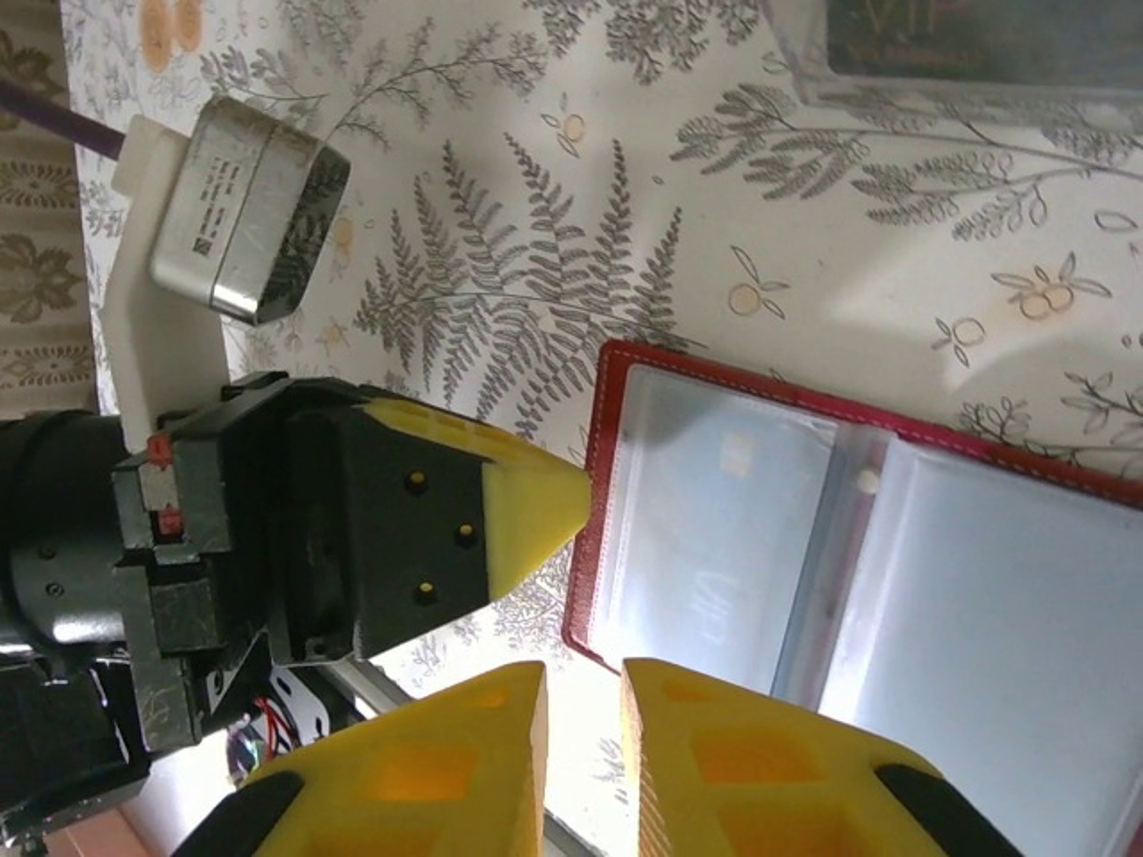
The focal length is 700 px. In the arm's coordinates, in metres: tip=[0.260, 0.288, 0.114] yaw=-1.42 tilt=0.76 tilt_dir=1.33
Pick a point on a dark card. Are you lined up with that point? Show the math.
Dark card: at (967, 36)
Going straight down, the gripper lands at: (841, 527)
Error right in the picture ≈ 0.019 m
Error up in the picture ≈ 0.102 m
Picture right, in the arm's axes = (cos(yaw), sin(yaw)) = (cos(-1.42), sin(-1.42)) = (0.150, -0.989)
Picture up, in the arm's axes = (-sin(yaw), cos(yaw)) = (0.989, 0.150)
Move = error right · picture right + error up · picture up = 0.019 · (0.150, -0.989) + 0.102 · (0.989, 0.150) = (0.104, -0.003) m
New position = tip + move = (0.260, 0.288) + (0.104, -0.003) = (0.364, 0.285) m
Length of the move = √(0.104² + (-0.003)²) = 0.104 m
Lined up (within 0.02 m)? 0.104 ≥ 0.02, so no
